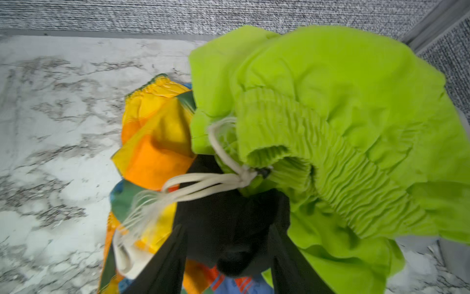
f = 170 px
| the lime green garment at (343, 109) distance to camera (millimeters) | 120 |
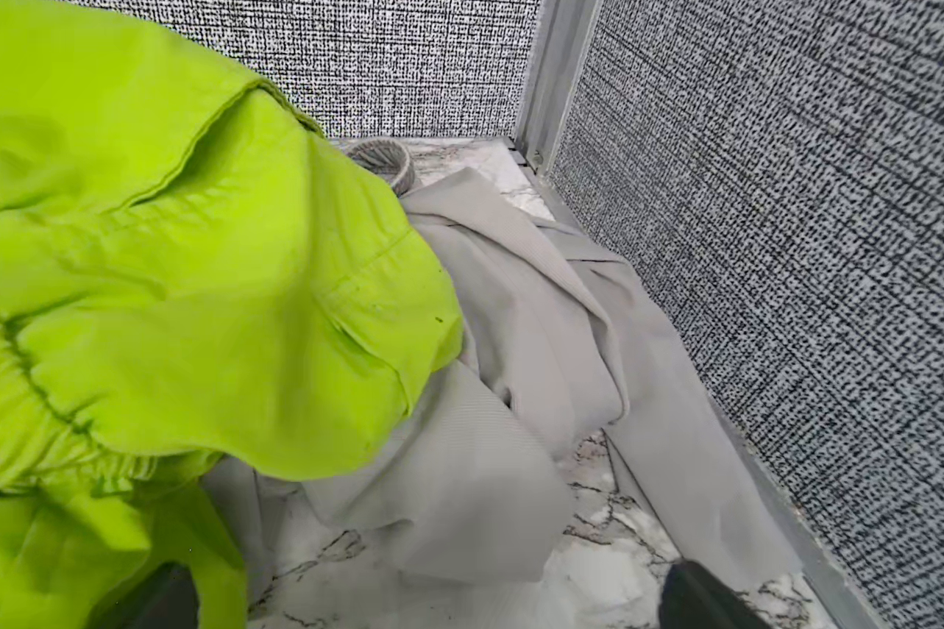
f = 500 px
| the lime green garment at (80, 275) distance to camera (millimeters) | 118 |
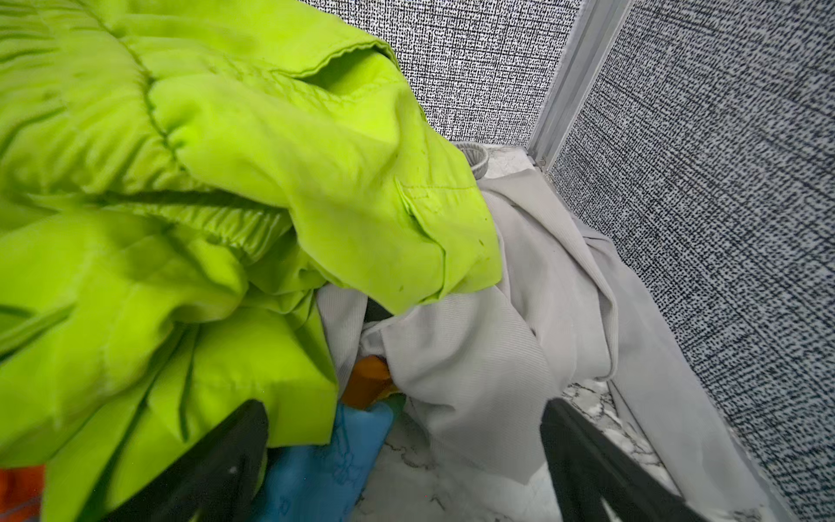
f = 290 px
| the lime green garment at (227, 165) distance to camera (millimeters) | 73 |
